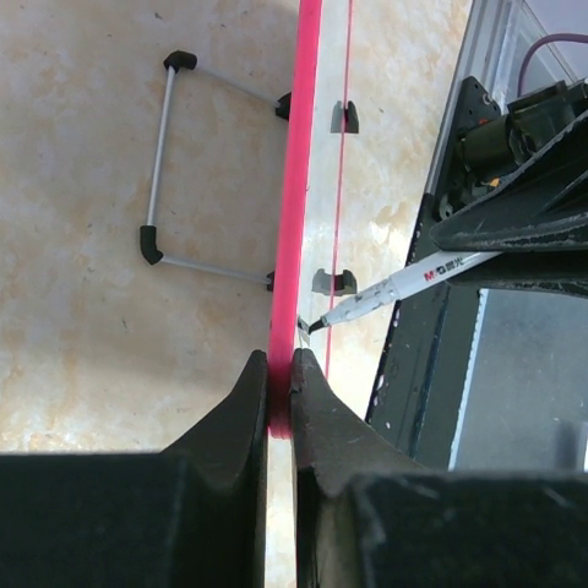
[request] Is the target, the marker near [445, 263], left or right of where the fingers are?
[reply] Right
[request] if the hand moves 2 centimeters straight ahead, does it still fall short of the marker near [445, 263]
Yes or no?
[reply] Yes
